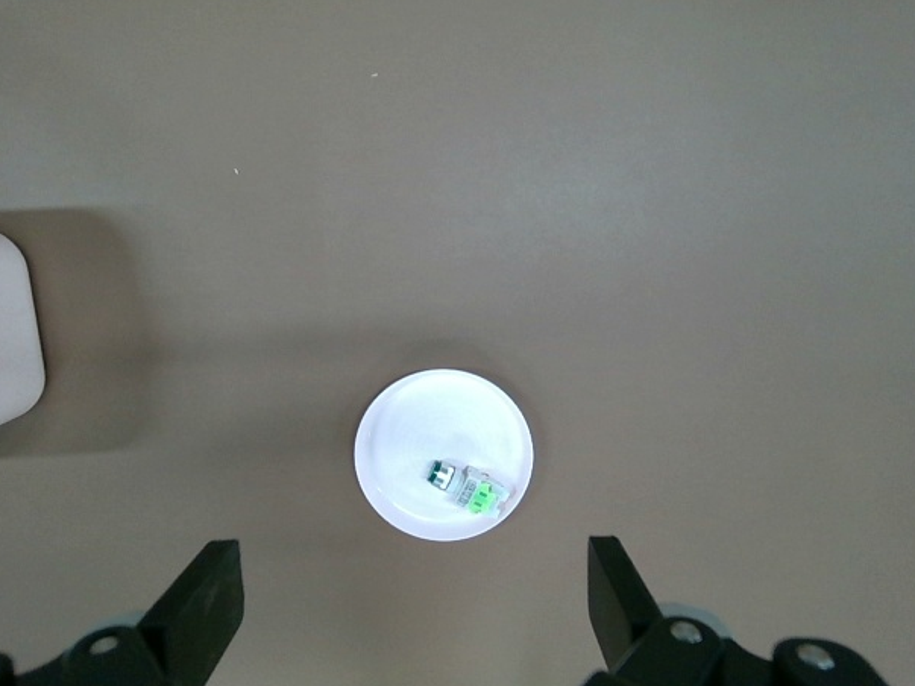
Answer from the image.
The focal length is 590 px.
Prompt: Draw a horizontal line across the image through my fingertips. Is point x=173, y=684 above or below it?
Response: below

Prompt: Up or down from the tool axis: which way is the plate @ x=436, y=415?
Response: down

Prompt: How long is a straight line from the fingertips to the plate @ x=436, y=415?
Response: 44.1 cm

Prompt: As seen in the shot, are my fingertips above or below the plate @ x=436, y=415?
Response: below

